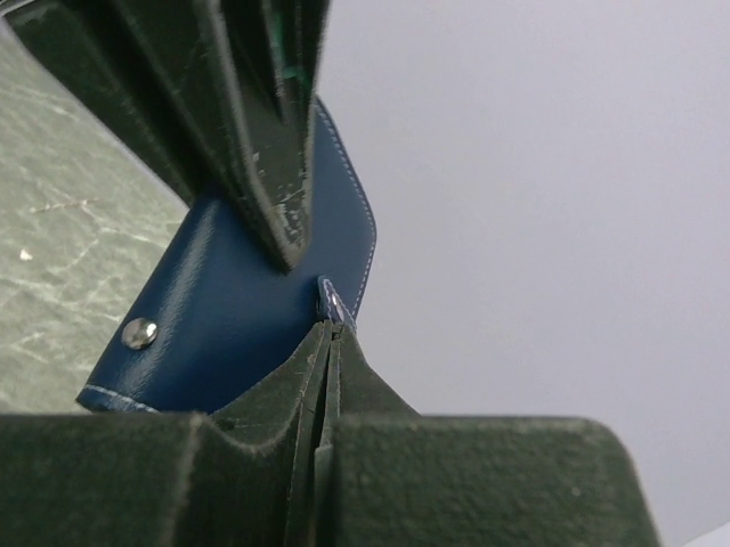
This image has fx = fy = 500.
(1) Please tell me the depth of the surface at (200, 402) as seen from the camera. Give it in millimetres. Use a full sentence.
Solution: From the lens, the surface at (200, 402) is about 111 mm away.
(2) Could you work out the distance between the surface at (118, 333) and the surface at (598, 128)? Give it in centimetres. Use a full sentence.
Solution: The distance separating the surface at (118, 333) and the surface at (598, 128) is roughly 59 cm.
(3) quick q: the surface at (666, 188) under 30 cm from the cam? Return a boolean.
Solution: False
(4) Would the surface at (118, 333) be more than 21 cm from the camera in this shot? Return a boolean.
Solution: False
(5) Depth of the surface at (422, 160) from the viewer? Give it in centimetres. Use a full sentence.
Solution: The surface at (422, 160) lies at roughly 62 cm from the camera.
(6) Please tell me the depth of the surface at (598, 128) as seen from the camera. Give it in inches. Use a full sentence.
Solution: The z-distance from the camera to the surface at (598, 128) is 22 in.
